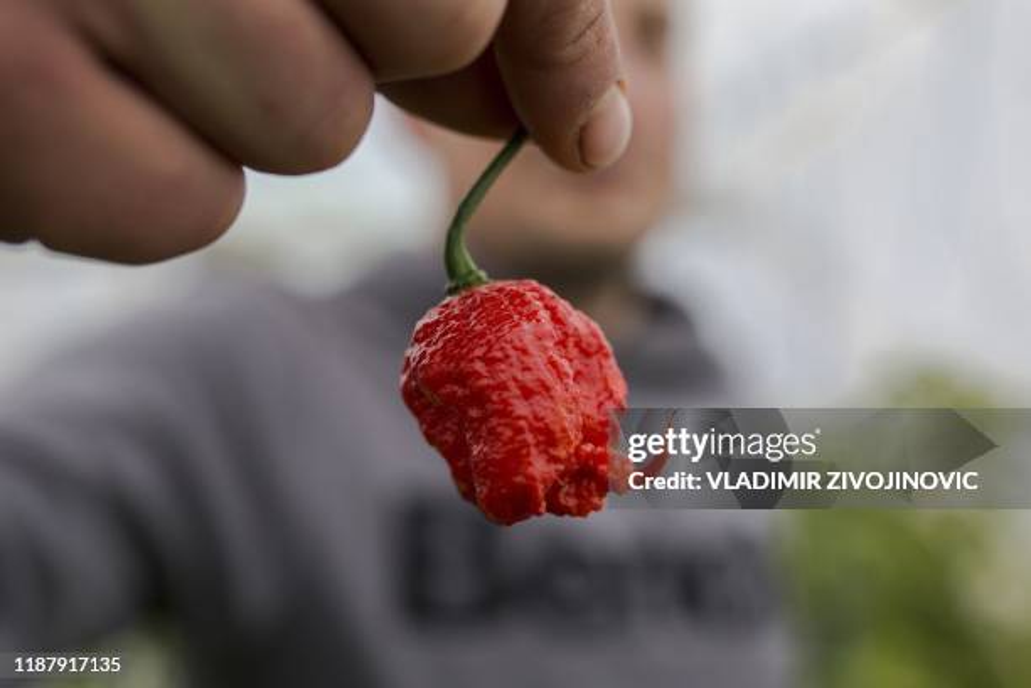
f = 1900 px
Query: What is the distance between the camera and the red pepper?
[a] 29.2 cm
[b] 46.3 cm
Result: a
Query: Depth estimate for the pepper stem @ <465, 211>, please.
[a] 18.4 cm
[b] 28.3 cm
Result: b
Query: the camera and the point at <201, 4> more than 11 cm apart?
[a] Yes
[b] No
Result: a
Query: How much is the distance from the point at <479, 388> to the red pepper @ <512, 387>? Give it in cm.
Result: 0.5 cm
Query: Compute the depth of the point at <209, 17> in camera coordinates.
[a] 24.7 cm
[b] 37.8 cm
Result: a
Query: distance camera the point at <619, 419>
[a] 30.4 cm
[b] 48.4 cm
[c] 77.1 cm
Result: a
